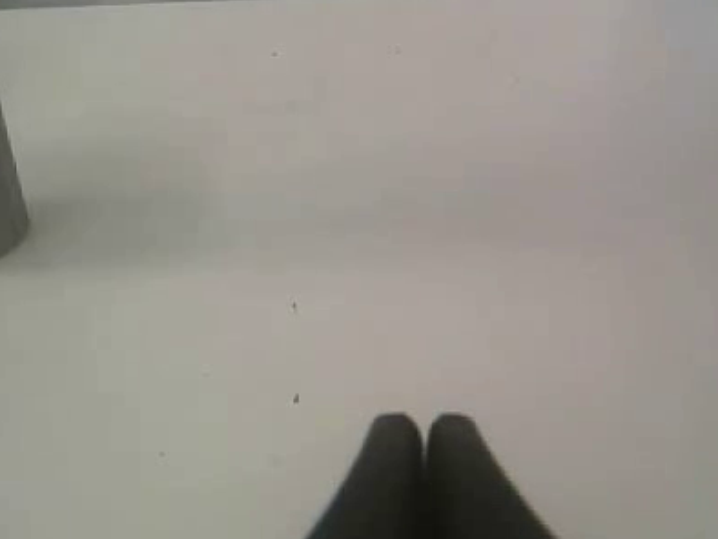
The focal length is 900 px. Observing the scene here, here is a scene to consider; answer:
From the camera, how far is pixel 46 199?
1.631 feet

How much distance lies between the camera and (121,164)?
52.4cm

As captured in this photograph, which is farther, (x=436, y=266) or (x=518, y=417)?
(x=436, y=266)

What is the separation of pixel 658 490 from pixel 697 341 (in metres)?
0.087

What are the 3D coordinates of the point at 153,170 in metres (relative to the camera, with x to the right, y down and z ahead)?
(-0.116, -0.057, 0.518)

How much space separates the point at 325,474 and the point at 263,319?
96 mm

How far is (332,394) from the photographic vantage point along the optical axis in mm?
361

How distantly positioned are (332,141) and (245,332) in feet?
0.588

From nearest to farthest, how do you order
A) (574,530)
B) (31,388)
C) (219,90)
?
(574,530) → (31,388) → (219,90)

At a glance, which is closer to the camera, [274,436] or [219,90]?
[274,436]

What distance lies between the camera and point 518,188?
48.3 cm

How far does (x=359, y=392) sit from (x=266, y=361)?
44 mm

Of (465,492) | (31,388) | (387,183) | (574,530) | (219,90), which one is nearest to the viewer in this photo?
(465,492)

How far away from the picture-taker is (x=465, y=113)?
1.833 ft

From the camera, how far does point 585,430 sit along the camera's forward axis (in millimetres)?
338

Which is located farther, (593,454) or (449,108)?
(449,108)

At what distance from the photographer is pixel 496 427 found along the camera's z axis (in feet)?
1.122

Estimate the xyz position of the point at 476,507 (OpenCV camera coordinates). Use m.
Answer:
(0.012, 0.024, 0.090)

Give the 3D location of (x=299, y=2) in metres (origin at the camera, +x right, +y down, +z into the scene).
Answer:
(-0.048, -0.218, 0.736)

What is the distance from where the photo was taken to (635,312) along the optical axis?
39.3cm

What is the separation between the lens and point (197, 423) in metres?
0.352

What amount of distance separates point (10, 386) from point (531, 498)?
0.214 meters

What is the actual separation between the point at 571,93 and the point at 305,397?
12.39 inches
